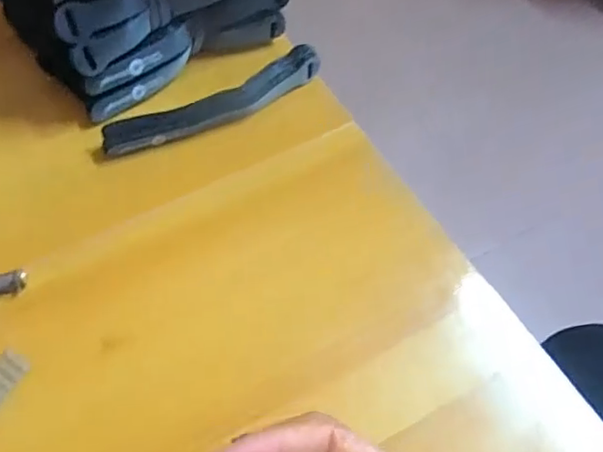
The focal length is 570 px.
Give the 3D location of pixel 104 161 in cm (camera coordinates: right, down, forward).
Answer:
(-16.3, -5.3, 45.5)

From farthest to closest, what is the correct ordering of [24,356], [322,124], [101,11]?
[322,124]
[101,11]
[24,356]

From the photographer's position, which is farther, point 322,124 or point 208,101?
point 322,124

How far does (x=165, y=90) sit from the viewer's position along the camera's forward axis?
1.660 ft

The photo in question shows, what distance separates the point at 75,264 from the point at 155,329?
78mm

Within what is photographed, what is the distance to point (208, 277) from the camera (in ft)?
1.298

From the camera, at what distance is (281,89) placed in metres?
0.498

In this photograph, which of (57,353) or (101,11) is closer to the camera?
(57,353)

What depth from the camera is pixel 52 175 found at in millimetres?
442

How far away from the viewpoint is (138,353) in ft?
1.224

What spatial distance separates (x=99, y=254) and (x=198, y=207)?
79mm

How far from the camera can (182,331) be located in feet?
1.248

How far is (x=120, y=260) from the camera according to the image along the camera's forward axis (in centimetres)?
39.7

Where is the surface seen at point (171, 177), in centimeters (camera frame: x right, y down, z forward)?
(-11.2, -4.2, 47.6)

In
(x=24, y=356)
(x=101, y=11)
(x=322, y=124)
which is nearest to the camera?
(x=24, y=356)

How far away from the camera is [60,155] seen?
1.485 ft

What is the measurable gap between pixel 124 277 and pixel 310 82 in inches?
9.75

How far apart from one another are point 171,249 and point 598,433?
30.0 centimetres

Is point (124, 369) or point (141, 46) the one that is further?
point (141, 46)

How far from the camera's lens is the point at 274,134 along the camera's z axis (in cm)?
52.5

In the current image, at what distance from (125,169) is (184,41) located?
0.409 feet

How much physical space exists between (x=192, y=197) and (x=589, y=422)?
0.988 ft

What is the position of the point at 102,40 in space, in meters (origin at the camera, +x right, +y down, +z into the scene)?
(-0.160, -0.149, 0.441)
